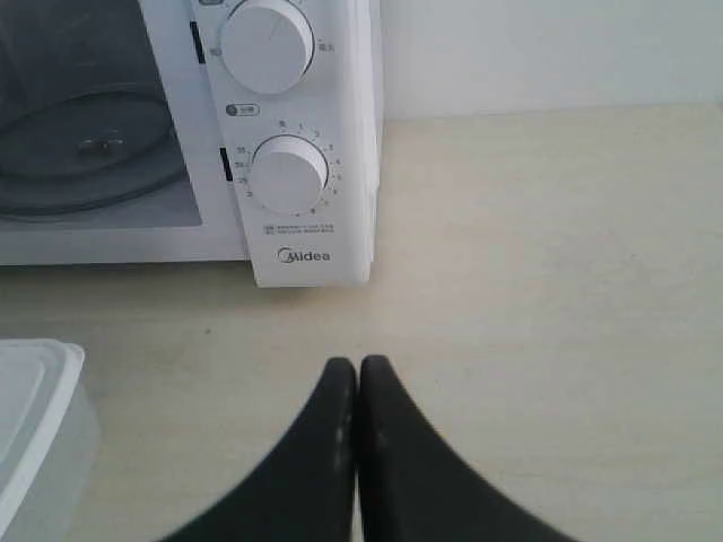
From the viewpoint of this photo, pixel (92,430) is 32.3 cm away.
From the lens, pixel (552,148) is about 58.0 cm away.
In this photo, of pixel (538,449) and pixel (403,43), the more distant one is pixel (403,43).
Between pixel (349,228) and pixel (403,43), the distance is 34.0 cm.
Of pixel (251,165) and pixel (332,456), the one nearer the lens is pixel (332,456).
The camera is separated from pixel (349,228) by 36.0 cm.
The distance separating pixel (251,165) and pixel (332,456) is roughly 27.4 cm.
